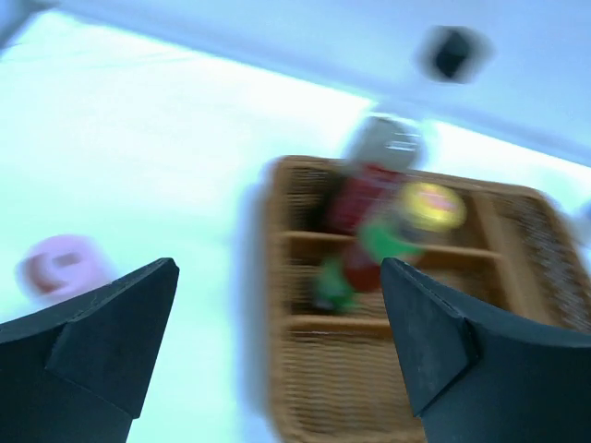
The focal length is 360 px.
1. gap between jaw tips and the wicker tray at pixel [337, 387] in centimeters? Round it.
24 centimetres.
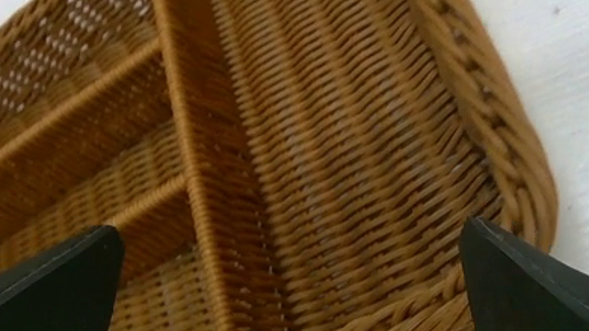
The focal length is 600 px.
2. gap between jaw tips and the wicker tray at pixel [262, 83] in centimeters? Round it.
18 centimetres.
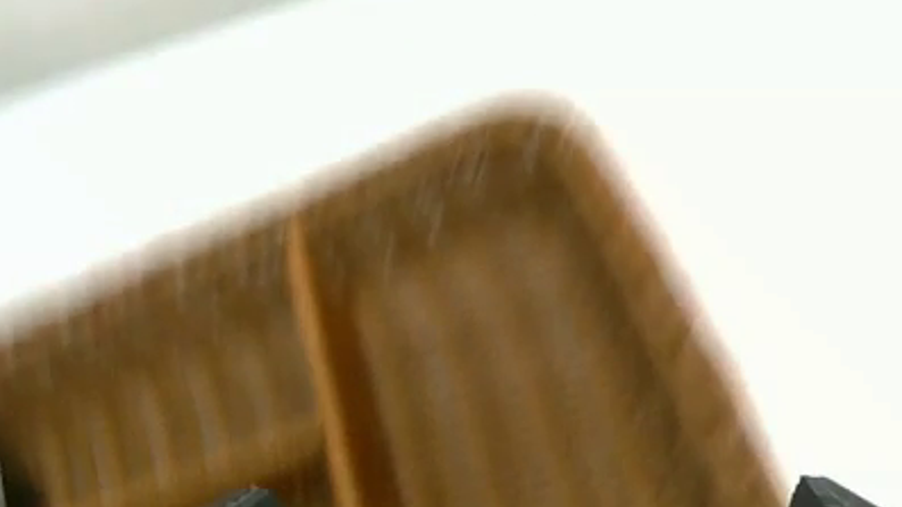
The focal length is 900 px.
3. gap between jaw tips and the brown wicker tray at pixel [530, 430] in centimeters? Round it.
19 centimetres.
